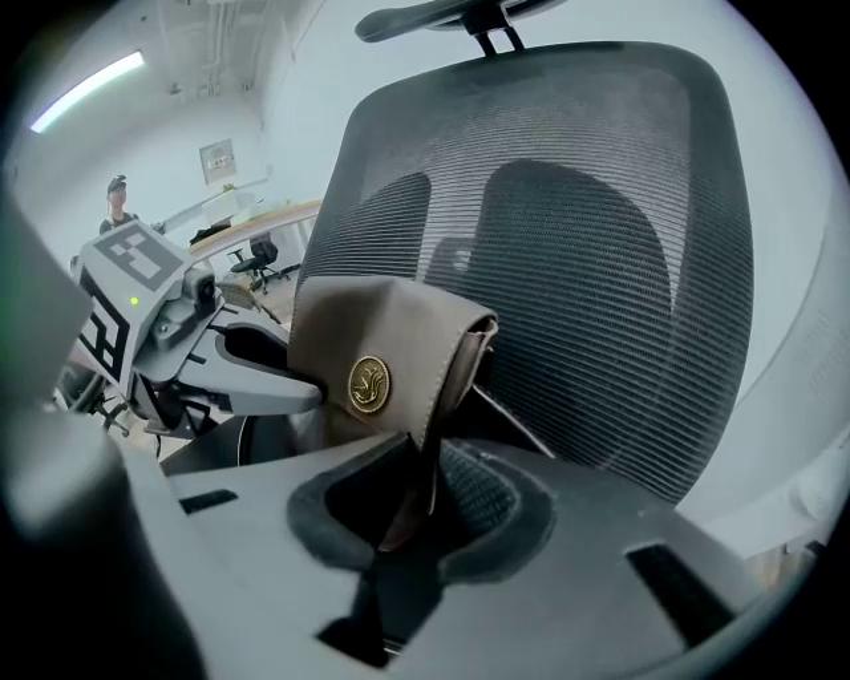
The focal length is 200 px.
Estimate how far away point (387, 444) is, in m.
0.087
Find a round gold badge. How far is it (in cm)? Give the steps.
Pixel: (367, 383)
Endpoints: (369, 356), (369, 415)
Size in pixels = 415 − 356 = 59 px
True size ≈ 3.8 cm
Depth = focal length × true size / size in pixels = 200 × 3.8 / 59 = 12.9 cm
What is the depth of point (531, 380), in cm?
11.1
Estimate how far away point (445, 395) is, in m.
0.099
